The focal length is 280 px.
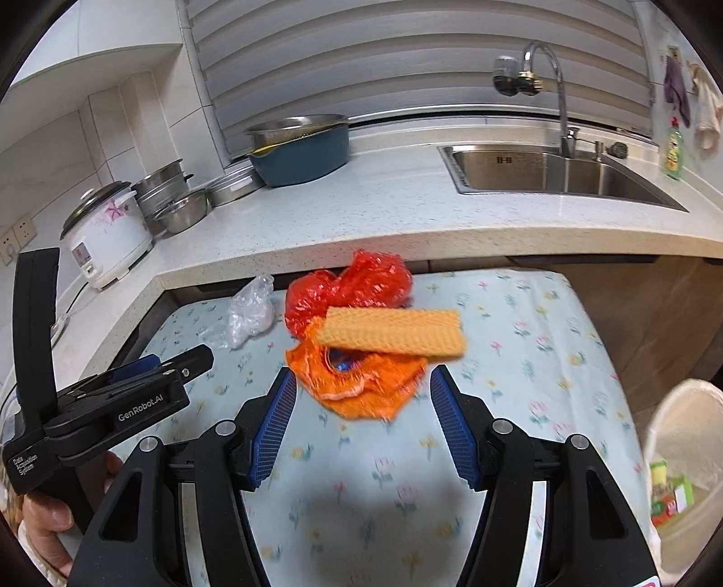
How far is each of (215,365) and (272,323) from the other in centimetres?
9.6

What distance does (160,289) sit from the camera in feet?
1.480

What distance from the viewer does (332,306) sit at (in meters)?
0.305

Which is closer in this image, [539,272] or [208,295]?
[539,272]

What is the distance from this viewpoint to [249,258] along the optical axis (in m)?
0.382

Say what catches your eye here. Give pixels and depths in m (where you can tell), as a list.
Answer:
- trash bin (678, 406)
- orange wrapper (361, 384): 0.223 m

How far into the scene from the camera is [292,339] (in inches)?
12.85

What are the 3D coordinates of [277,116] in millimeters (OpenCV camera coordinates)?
(-285, -625, 750)

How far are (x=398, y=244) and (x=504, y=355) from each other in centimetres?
17.8

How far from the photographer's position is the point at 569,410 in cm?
17.8

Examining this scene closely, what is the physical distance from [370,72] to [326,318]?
30.97 inches

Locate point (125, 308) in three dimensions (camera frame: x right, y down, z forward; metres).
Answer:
(-0.426, 0.008, 0.369)

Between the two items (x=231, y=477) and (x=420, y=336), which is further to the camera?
(x=420, y=336)

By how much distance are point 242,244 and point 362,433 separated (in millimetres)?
341

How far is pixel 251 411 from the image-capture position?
0.086 metres

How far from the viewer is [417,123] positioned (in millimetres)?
700

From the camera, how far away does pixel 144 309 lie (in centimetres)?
40.9
